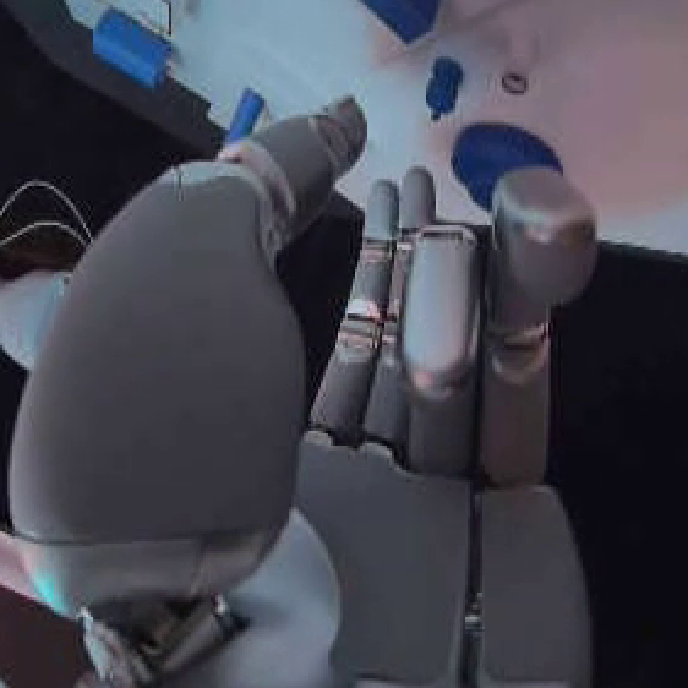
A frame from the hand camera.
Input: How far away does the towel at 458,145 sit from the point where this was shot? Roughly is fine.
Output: towel not visible
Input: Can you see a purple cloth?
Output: no
